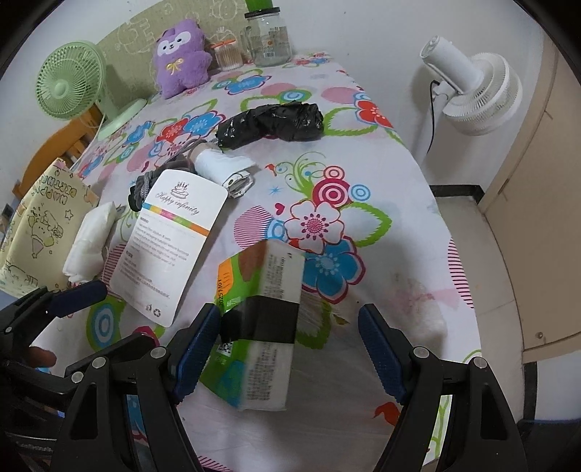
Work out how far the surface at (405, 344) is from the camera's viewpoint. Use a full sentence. From the lens, the surface at (405, 344) is about 7.6 cm away.
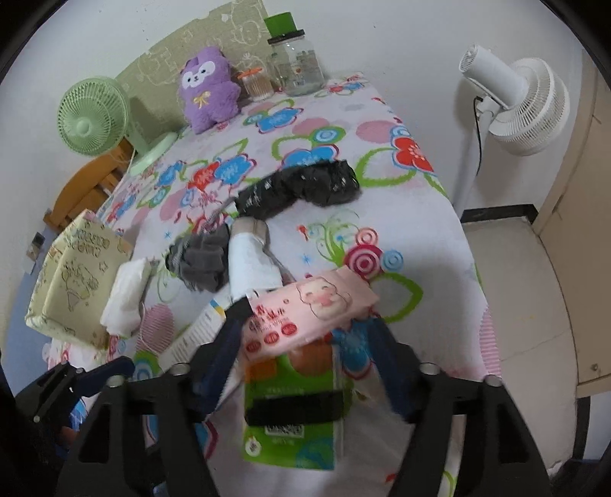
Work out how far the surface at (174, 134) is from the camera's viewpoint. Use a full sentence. From the lens, the surface at (174, 134) is about 49.8 cm away.
